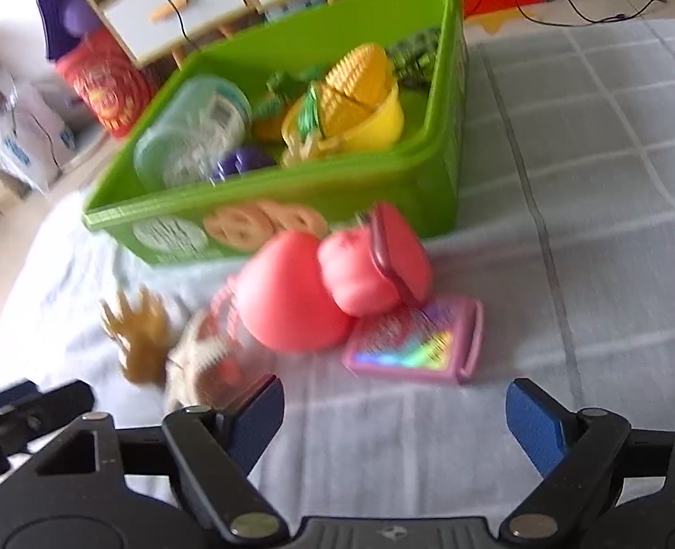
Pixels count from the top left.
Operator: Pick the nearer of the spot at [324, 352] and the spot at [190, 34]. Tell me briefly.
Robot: The spot at [324, 352], by the look of it.
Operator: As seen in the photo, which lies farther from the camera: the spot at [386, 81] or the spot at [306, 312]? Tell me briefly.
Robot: The spot at [386, 81].
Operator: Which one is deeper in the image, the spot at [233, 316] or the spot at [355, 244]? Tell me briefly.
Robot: I think the spot at [233, 316].
